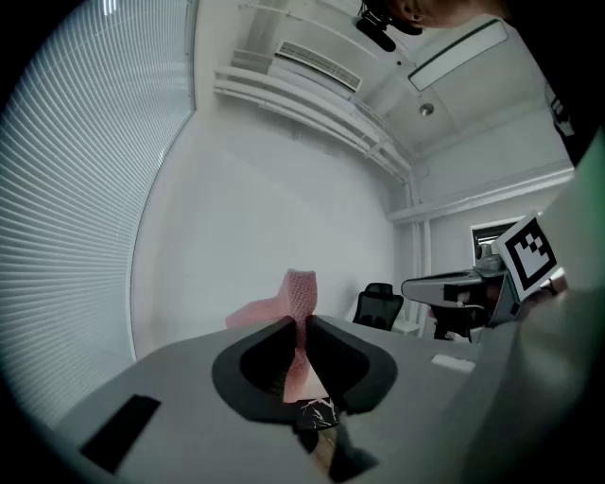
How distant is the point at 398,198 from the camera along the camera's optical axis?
7.479 feet

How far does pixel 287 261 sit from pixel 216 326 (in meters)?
0.836

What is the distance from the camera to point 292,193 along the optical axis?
1.425 m

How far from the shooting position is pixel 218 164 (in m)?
1.111

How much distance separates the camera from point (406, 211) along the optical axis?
72.86 inches

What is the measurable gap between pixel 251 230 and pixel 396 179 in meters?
2.504

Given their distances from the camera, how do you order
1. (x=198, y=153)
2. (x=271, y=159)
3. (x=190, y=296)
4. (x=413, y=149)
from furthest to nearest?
(x=413, y=149), (x=271, y=159), (x=198, y=153), (x=190, y=296)

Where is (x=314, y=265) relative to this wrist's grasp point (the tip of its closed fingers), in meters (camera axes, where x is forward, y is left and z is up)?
(1.329, -0.120, -0.163)

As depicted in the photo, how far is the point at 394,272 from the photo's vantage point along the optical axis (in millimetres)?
2086

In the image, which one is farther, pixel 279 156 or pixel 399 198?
pixel 399 198

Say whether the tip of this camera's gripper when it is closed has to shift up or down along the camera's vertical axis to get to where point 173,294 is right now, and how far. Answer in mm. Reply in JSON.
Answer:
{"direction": "down", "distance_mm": 342}

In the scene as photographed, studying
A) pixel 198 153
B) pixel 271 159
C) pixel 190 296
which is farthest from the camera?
pixel 271 159

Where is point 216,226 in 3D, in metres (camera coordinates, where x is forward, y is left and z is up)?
(1.075, 0.701, 0.146)

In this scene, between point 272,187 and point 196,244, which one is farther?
point 272,187

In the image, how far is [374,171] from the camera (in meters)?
2.208

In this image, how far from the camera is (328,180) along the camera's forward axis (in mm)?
1671

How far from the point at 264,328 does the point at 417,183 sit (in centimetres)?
285.2

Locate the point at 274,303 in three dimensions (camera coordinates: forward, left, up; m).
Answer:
(0.116, 0.023, -0.052)

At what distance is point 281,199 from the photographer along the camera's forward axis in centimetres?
136.1

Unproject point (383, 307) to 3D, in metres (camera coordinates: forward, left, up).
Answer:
(1.326, -0.868, -0.680)

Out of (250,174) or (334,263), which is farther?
(334,263)

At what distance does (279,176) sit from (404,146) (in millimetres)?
2130

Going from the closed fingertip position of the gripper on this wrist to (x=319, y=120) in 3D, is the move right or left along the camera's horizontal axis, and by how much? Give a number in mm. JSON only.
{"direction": "right", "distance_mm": 198}

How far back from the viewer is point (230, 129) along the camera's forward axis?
1.176 m

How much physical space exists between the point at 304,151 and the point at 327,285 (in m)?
1.594

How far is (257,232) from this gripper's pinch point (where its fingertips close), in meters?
1.196

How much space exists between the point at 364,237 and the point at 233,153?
6.026 feet
